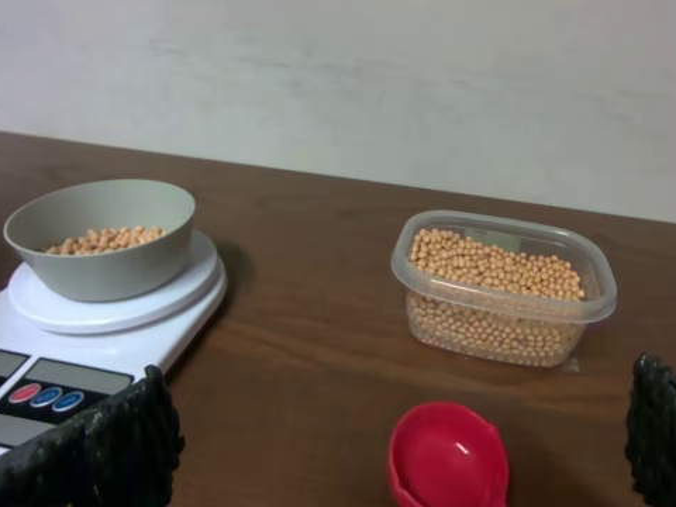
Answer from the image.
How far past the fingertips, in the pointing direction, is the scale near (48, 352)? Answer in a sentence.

The remaining forward travel before the fingers are even with the scale near (48, 352) is 16.6cm.

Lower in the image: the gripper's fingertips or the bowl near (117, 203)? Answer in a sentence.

The gripper's fingertips are lower in the image.

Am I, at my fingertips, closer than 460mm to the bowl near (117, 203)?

yes

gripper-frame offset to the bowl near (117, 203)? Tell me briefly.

Move the gripper 22.9cm left, 4.8cm down and 28.4cm forward.

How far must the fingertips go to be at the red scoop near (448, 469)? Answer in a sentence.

The distance separating the red scoop near (448, 469) from the fingertips is 19.4cm.

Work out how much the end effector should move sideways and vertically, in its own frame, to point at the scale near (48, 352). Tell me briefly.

You'd move 22.4cm left and 11.0cm down.

